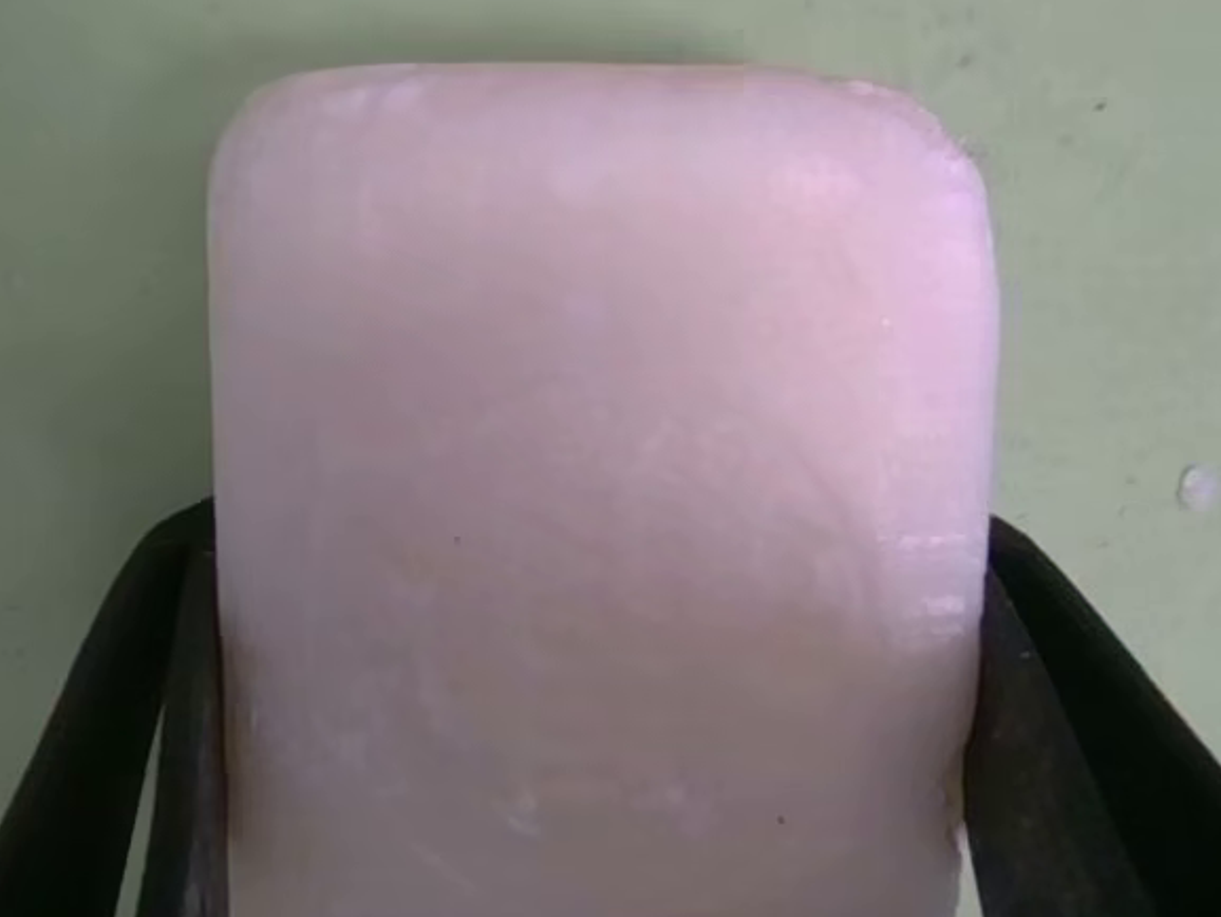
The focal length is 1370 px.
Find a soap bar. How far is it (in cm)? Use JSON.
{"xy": [609, 284], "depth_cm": 9.5}
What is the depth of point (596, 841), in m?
0.101
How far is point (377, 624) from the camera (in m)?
0.099
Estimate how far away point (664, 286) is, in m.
0.095
